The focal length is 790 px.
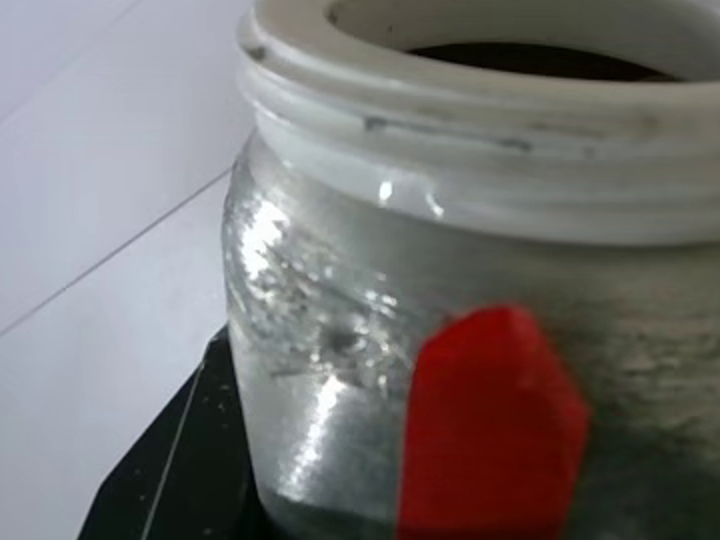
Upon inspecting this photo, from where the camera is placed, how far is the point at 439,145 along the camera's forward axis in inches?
2.00

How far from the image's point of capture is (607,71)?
0.219ft

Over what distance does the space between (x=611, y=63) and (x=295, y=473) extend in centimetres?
4.3

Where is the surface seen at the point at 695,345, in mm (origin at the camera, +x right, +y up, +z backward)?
(23, -5, -53)

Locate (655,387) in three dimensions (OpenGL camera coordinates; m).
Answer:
(0.020, -0.008, -0.053)

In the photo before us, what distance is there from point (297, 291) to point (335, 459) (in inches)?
0.48

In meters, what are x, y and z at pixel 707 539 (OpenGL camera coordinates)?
(0.025, -0.020, -0.055)

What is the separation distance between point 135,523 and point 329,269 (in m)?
0.03

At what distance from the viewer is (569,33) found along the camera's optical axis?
6.5 centimetres

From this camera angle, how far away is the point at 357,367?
0.06m

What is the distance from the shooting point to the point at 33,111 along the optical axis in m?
0.85

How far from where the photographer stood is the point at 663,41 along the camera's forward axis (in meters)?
0.06

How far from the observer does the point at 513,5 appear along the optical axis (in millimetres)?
65

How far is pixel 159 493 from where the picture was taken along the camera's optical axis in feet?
0.21

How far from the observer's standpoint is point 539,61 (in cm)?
6.8

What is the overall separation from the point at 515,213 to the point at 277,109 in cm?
1.8

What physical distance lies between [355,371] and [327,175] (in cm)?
1.4
